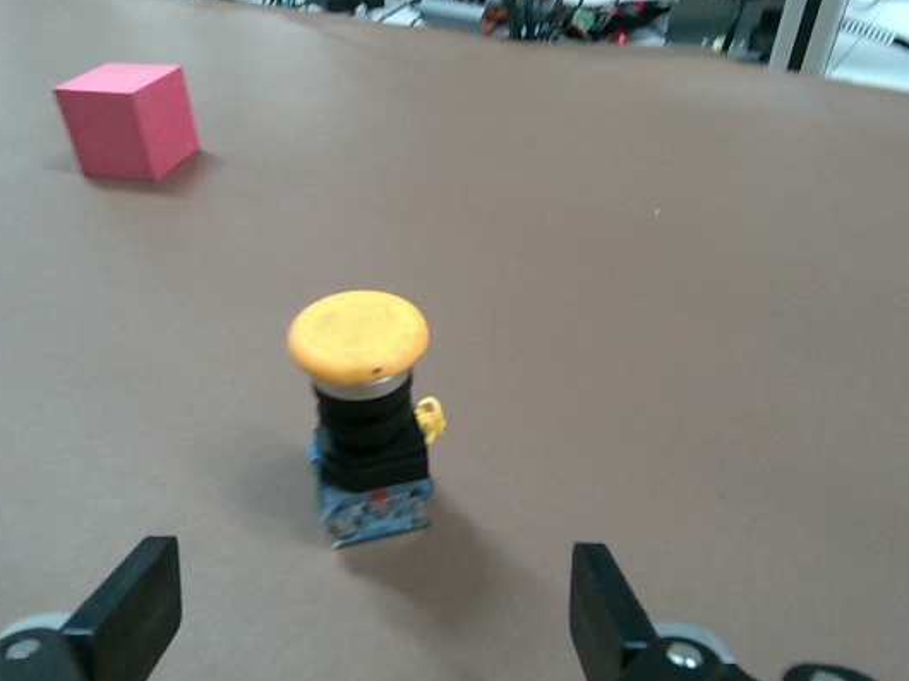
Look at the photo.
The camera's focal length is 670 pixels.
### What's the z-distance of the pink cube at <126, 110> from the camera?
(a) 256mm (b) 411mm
(b)

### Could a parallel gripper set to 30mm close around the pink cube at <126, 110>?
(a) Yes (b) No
(b)

